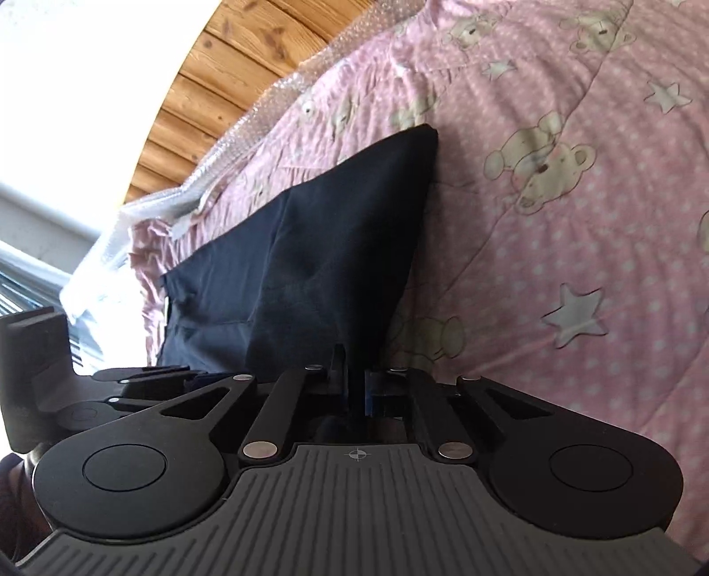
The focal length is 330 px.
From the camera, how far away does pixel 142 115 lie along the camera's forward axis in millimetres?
436

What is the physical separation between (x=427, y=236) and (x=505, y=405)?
0.368 ft

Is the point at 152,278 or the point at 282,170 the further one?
the point at 152,278

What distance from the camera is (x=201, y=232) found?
556 mm

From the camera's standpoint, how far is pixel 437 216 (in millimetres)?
173

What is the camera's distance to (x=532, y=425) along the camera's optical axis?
62 millimetres

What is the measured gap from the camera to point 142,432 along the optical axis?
5.6 cm

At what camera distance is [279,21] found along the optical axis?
32.2 cm

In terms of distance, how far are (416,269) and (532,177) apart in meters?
0.078

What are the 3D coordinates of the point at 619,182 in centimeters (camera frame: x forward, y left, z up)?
(10.2, -10.9, 4.4)

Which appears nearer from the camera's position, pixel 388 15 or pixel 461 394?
pixel 461 394

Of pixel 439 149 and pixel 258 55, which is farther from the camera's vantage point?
pixel 258 55

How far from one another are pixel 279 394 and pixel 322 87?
394mm

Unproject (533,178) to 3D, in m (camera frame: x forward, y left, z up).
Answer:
(0.137, -0.082, 0.052)

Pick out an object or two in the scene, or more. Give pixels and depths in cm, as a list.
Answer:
- pink bear blanket (576,230): 11.5 cm

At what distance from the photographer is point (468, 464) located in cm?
5.4

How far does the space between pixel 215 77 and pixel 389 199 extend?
0.428 m

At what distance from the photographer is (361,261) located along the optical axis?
6.37 inches
